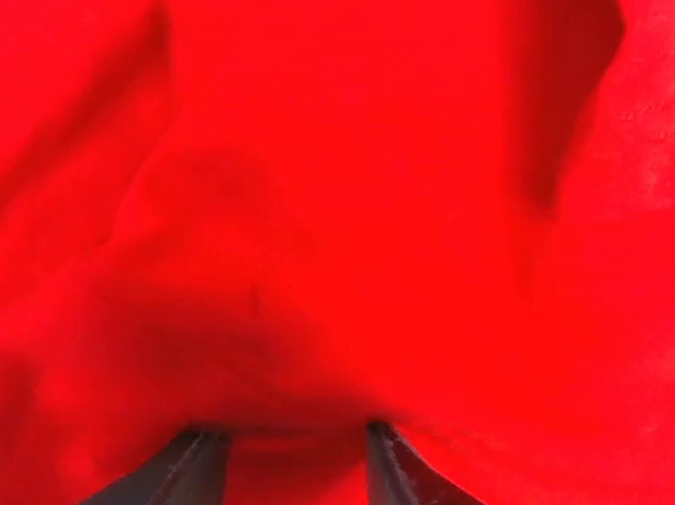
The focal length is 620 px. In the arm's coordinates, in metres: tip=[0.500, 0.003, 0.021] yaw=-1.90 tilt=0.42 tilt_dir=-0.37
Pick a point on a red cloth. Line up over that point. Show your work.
Red cloth: pixel (480, 195)
Where the gripper would land: (294, 427)
Error right in the picture ≈ 0.038 m
Error up in the picture ≈ 0.057 m
Picture right, in the arm's axes = (cos(yaw), sin(yaw)) = (cos(-1.90), sin(-1.90)) = (-0.323, -0.946)
Picture up, in the arm's axes = (-sin(yaw), cos(yaw)) = (0.946, -0.323)
Move = error right * picture right + error up * picture up = 0.038 * (-0.323, -0.946) + 0.057 * (0.946, -0.323) = (0.042, -0.054) m
New position = tip + move = (0.500, 0.003) + (0.042, -0.054) = (0.542, -0.051) m
Length of the move = sqrt(0.042^2 + (-0.054)^2) = 0.068 m
Already lined up (within 0.02 m)? 0.068 >= 0.02, so no
